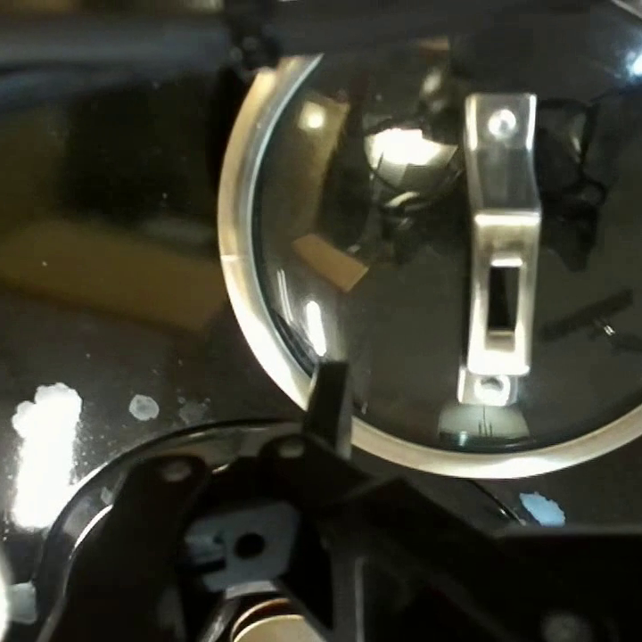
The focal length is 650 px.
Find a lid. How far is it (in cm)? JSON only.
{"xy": [489, 261], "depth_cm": 17.4}
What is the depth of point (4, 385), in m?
0.250
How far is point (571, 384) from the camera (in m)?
0.236
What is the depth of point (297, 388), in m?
0.240
